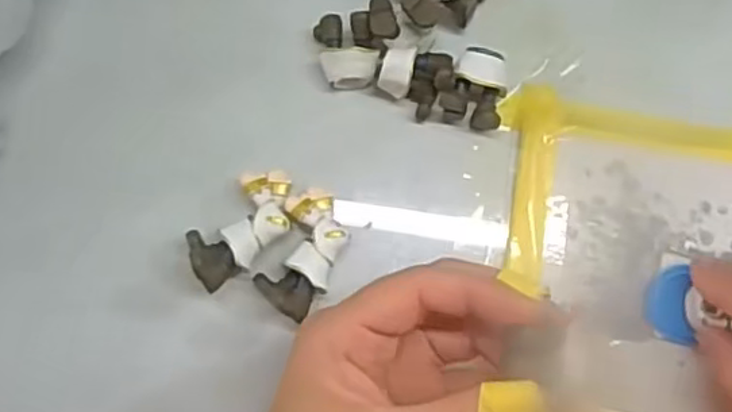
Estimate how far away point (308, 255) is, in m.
0.288
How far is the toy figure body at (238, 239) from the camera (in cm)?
29.9
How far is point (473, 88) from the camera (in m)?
0.309
